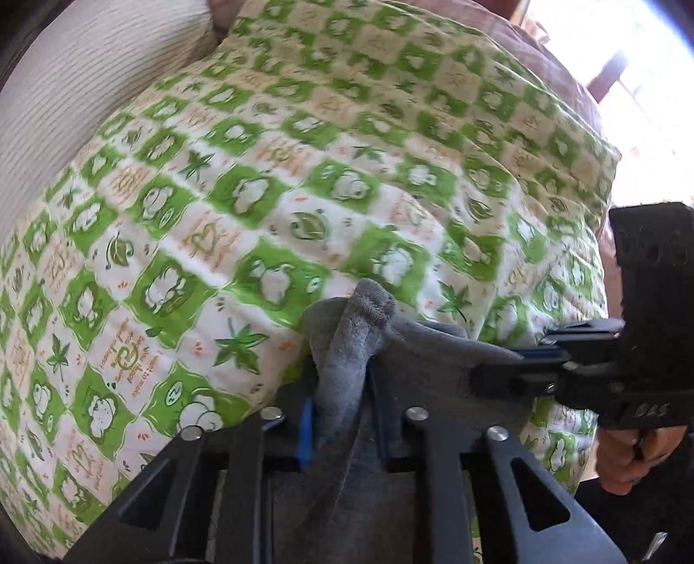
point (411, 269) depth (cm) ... 14.2
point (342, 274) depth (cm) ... 13.6
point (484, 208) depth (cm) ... 16.9
